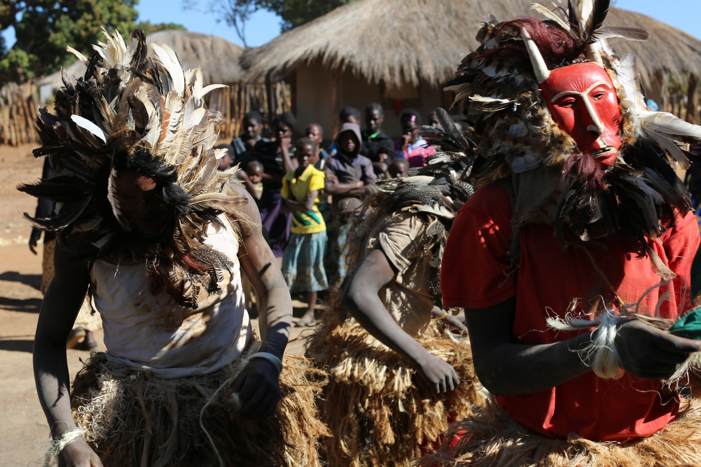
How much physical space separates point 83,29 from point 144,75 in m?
26.8

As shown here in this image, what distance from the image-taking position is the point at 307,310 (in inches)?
273

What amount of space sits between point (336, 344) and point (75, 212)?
4.95 ft

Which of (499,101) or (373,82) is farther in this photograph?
(373,82)

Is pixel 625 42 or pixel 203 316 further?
pixel 625 42

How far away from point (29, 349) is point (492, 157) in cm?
574

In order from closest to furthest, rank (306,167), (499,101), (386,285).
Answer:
(499,101) < (386,285) < (306,167)

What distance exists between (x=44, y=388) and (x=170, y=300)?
0.50 metres

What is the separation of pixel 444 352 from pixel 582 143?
1.47 m

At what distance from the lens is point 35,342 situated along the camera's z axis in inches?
76.4

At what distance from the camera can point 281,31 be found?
3625cm

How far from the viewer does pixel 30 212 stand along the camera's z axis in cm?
1398

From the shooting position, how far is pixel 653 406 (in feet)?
5.19

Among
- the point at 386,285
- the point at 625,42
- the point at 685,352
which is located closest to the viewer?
the point at 685,352

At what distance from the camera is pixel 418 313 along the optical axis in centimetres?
273

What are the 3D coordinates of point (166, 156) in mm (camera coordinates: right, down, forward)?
(-563, -235, 1759)

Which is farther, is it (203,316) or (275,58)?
(275,58)

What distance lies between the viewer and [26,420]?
4258 millimetres

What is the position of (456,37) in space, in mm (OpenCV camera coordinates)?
(2443, -4503, 13227)

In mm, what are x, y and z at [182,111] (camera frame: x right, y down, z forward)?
(-533, -389, 1826)

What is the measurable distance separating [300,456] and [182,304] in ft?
2.33

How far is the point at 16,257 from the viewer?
10250 millimetres

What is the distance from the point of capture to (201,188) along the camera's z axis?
1821 millimetres
